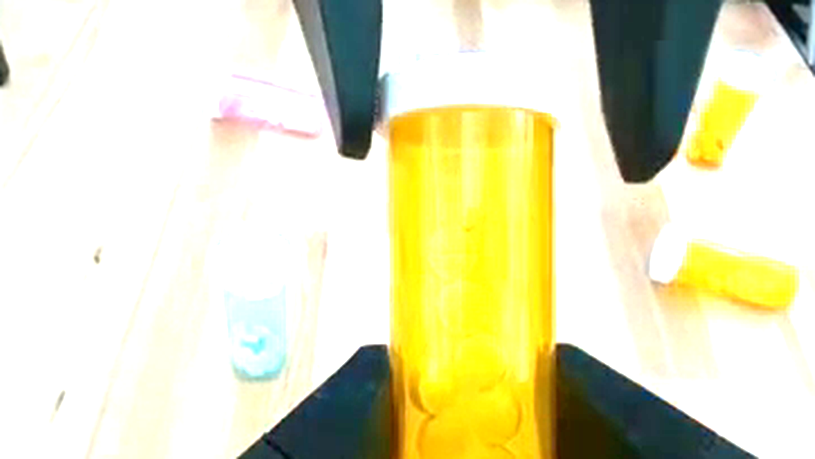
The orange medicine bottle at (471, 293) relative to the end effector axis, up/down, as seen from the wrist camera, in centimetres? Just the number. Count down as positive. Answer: -1.9
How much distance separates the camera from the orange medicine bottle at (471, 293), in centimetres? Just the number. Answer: 9.2
